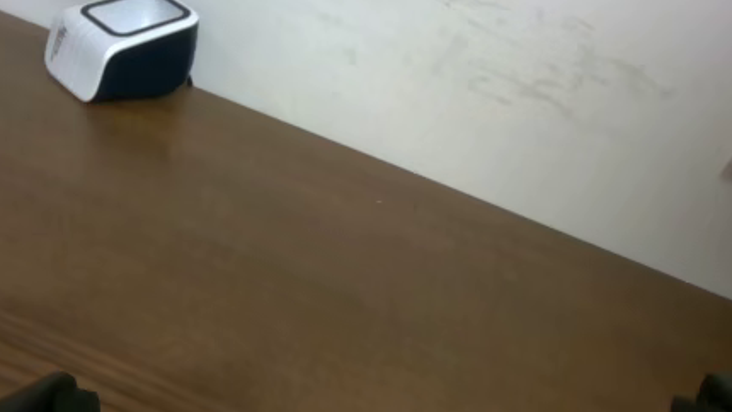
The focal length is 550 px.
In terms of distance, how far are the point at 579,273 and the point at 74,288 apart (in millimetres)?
469

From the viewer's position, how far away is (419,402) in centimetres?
34.1

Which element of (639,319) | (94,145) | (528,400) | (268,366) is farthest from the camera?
(639,319)

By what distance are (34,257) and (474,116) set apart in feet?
1.45

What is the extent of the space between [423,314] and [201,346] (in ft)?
0.57

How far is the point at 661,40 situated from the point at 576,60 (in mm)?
81

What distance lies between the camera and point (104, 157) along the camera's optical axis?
1.448 ft

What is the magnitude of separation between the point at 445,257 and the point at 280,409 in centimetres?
24.3

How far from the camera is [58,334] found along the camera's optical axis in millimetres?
286

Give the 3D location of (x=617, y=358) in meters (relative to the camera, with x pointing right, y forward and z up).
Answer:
(0.211, 0.466, -0.128)

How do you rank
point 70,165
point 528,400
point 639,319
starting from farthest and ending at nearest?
1. point 639,319
2. point 70,165
3. point 528,400

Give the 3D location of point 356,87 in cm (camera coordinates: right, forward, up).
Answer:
(-1.0, 60.7, 13.0)

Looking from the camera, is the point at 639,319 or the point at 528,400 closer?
the point at 528,400

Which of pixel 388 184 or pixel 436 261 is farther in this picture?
pixel 388 184

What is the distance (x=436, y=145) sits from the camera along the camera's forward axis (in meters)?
0.62

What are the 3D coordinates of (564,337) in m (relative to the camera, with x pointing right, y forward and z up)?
(0.166, 0.464, -0.110)

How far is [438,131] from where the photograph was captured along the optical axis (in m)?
0.62

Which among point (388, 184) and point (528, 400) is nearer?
point (528, 400)

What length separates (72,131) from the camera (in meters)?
0.46

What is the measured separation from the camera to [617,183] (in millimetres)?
620

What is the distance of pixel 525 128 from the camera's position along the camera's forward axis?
1.984 ft

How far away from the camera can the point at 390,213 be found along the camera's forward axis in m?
0.54
